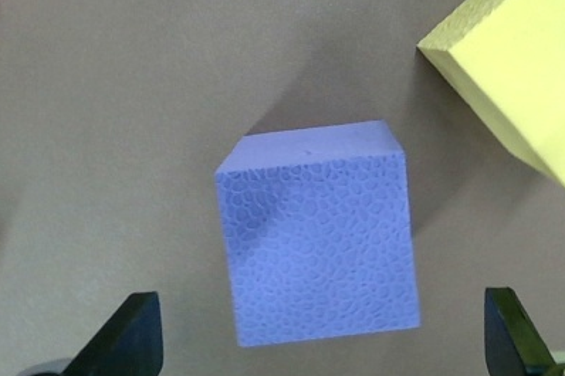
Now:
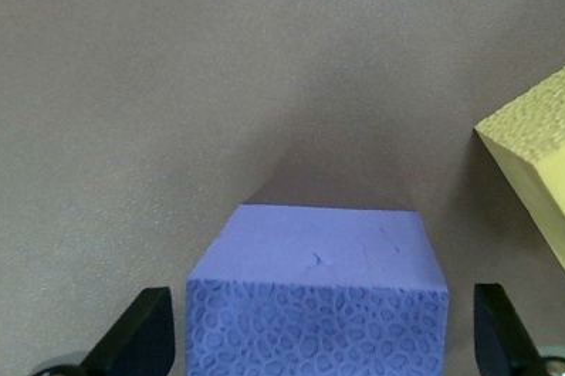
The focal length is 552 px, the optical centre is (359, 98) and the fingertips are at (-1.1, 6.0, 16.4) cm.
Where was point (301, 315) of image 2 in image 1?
[301, 185]
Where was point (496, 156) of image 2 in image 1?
[435, 64]
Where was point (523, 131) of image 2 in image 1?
[446, 35]
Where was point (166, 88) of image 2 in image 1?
[169, 53]
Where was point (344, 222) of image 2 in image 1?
[326, 132]
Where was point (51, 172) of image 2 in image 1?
[88, 135]
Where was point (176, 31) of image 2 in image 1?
[170, 7]
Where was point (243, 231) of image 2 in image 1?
[249, 148]
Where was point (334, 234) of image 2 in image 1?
[319, 139]
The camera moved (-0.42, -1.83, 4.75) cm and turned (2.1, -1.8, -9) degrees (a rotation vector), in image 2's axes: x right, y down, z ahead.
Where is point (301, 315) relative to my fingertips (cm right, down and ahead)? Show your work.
In image 1: (301, 185)
Lens distortion: small
Without the rotation = (301, 185) rotated by (-2.1, 1.8, 9) degrees = (304, 197)
Parallax in y = 197 - 315 = -118 px
Pixels from centre = 197 - 98 = 99 px
Depth = (focal length * move down - pixels from centre * move ahead) / parallax = (552 * (-1.83) - 99 * 4.75) / (-118) = (-1010.16 - 470.25) / (-118) = -1480.41 / (-118) = 12.5 cm
Right of the camera = (x - centre x) * depth / focal length = (301 - 359) * 12.5 / 552 = -1.3 cm
Down from the camera = (y - centre y) * depth / focal length = (315 - 98) * 12.5 / 552 = 4.9 cm
Offset = (right, down, depth) - fingertips = (-1.3, 4.9, 12.5) - (-1.1, 6.0, 16.4) = (-0.2, -1.1, -3.9) cm
Between the fingers? maybe
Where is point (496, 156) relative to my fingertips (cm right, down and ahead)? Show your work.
In image 1: (435, 64)
Lens distortion: small
Without the rotation = (435, 64) rotated by (-2.1, 1.8, 9) degrees = (455, 98)
Parallax in y = 98 - 156 = -58 px
Pixels from centre = 98 - 98 = 0 px
Depth = (focal length * move down - pixels from centre * move ahead) / parallax = (552 * (-1.83) - 0 * 4.75) / (-58) = (-1010.16 - 0) / (-58) = -1010.16 / (-58) = 17.4 cm
Right of the camera = (x - centre x) * depth / focal length = (496 - 359) * 17.4 / 552 = 4.3 cm
Down from the camera = (y - centre y) * depth / focal length = (156 - 98) * 17.4 / 552 = 1.8 cm
Offset = (right, down, depth) - fingertips = (4.3, 1.8, 17.4) - (-1.1, 6.0, 16.4) = (5.4, -4.2, 1.0) cm
Between the fingers? no
